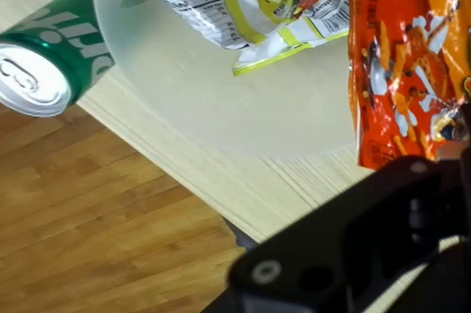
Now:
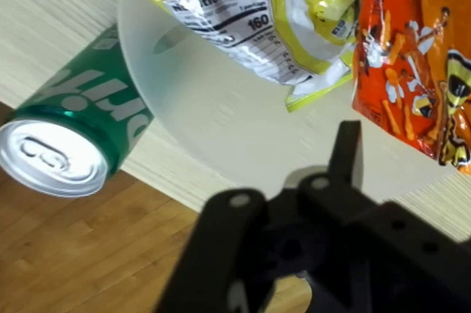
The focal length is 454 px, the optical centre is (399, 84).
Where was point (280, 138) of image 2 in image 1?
[223, 95]
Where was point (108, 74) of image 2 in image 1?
[82, 18]
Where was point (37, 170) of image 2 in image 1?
[9, 88]
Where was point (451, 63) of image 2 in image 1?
moved
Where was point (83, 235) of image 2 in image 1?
[31, 180]
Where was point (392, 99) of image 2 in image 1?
moved
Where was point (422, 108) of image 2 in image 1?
moved
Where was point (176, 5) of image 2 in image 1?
out of view
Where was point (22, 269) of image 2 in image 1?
out of view
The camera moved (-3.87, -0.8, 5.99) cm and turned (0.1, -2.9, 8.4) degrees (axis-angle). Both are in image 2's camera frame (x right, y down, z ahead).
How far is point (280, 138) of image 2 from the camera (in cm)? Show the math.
Match in image 1: (223, 95)
Lens distortion: small
Without the rotation = (223, 95) rotated by (-0.1, 2.9, -8.4) degrees = (252, 119)
Shift in x = 252 - 280 = -28 px
Pixels from centre = 252 - 399 = -147 px
Depth = (focal length * move right - pixels from centre * move ahead) / shift = (454 * (-3.87) - (-147) * 5.99) / (-28) = (-1756.98 - (-880.53)) / (-28) = -876.45 / (-28) = 31.3 cm
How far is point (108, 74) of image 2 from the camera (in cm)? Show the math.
Match in image 1: (82, 18)
Lens distortion: small
Without the rotation = (82, 18) rotated by (-0.1, 2.9, -8.4) degrees = (109, 65)
Shift in y = 65 - 74 = -9 px, too small to triangulate
Depth ≈ 25.4 cm
